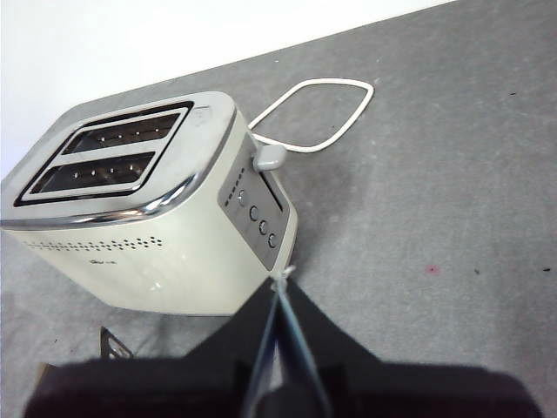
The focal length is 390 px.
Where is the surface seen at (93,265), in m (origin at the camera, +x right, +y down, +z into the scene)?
(-0.178, 0.053, 0.366)

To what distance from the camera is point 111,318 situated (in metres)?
0.48

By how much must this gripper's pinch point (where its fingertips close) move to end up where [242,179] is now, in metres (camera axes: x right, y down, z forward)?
(-0.037, -0.050, 0.202)

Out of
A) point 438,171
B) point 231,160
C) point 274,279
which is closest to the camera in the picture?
point 274,279

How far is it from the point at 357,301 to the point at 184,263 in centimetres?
16.5

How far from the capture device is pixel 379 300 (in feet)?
1.20

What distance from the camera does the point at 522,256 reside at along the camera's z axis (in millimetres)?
342

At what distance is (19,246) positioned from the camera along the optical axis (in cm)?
68.2

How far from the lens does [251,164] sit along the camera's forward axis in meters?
0.35

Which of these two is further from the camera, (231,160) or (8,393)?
(8,393)

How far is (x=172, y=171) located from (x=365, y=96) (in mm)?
371

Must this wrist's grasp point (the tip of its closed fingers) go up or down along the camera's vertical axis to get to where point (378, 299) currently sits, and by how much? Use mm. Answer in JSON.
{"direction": "down", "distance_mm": 59}

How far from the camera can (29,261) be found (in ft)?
2.10

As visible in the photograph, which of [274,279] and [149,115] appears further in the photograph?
[149,115]

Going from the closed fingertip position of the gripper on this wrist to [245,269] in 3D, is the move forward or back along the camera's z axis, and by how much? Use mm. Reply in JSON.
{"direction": "forward", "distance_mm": 214}

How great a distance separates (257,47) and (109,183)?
0.56m

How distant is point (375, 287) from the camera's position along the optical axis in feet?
1.23

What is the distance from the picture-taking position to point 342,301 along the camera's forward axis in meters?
0.38

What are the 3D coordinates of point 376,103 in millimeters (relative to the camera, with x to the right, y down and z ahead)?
(130, -150, 562)

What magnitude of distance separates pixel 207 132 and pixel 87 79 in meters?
0.82

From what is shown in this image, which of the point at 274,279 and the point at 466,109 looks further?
the point at 466,109

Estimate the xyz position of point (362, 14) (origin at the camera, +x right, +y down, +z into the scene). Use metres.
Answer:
(0.141, -0.354, 0.721)

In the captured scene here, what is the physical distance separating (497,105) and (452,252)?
214 mm

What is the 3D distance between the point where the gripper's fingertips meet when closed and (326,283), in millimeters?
273

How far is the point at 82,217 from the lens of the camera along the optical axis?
0.999ft

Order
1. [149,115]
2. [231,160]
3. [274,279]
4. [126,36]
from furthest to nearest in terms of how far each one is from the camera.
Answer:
[126,36], [149,115], [231,160], [274,279]

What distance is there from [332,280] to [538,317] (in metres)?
0.17
